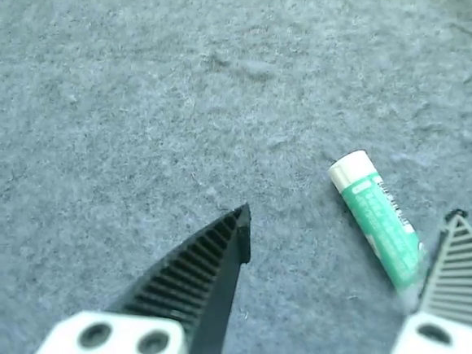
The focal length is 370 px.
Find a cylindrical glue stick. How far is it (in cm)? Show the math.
Pixel: (378, 220)
Endpoints: (344, 156), (416, 278)
Size in the image = √((416 − 344)² + (278 − 156)²) = 142 px
Real size ≈ 5.9 cm
Depth = focal length × real size / size in the image = 370 × 5.9 / 142 = 15.4 cm
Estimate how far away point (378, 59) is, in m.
0.198
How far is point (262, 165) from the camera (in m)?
0.195
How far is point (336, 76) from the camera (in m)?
0.201
